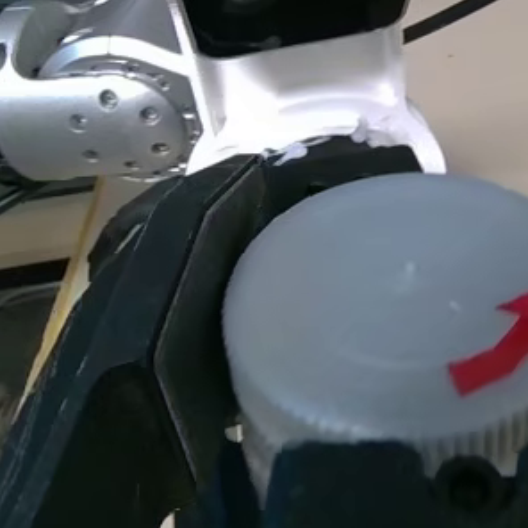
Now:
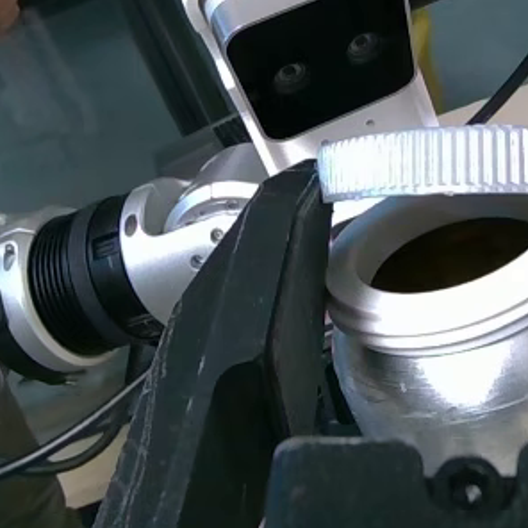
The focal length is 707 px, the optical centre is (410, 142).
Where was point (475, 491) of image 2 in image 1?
on the gripper
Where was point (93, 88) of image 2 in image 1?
out of view
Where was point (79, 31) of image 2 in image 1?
out of view
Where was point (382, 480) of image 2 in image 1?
on the gripper
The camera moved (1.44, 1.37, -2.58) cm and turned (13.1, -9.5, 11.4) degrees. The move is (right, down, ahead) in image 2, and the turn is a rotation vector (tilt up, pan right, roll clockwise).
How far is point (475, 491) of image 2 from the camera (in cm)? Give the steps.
In image 1: it moves with the camera, so can't triangulate
Depth by eye ~ 6.3 cm
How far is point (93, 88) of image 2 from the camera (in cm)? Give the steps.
In image 1: out of view, so can't triangulate
Depth by eye ~ 107.3 cm
